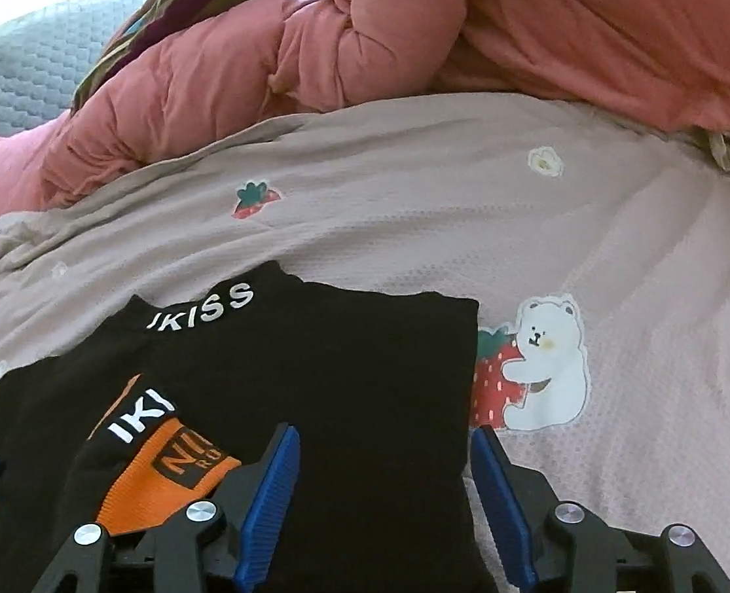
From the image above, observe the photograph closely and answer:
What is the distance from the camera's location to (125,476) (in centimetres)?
15.6

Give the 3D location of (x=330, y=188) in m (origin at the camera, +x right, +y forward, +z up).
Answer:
(-0.032, 0.369, 0.102)

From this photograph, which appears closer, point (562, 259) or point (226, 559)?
point (226, 559)

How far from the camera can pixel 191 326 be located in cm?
27.4

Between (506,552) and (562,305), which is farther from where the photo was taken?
(562,305)

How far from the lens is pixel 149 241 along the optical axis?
0.39 metres

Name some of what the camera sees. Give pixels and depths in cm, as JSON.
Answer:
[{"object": "pale sheet", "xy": [683, 311], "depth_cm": 19.5}, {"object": "black garment", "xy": [363, 402], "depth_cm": 20.0}, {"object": "pink quilt", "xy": [585, 16], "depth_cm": 28.9}]

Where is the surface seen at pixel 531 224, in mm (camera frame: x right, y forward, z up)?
(124, 280, 56)

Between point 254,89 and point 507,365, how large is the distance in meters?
0.43

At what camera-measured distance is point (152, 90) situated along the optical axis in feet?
1.41

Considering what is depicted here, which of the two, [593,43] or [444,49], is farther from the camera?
[444,49]

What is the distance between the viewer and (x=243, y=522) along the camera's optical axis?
0.240 ft

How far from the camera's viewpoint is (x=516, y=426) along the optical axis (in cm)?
18.4

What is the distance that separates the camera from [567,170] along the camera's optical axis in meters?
0.32

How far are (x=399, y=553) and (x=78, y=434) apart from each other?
0.24m

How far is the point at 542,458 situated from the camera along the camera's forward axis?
0.17 metres

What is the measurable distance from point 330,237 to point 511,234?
13.4 centimetres

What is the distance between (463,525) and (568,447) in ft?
0.22
